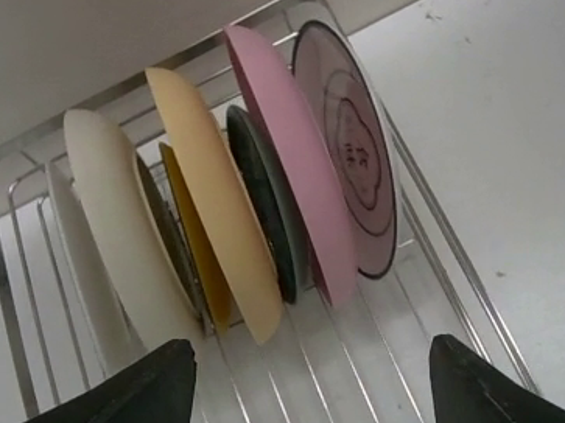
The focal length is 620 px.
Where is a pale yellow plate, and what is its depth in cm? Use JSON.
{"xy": [231, 226], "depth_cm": 32.6}
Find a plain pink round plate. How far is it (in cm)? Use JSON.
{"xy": [273, 95], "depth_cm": 32.1}
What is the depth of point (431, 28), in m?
0.549
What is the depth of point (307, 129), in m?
0.322
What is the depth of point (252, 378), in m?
0.495
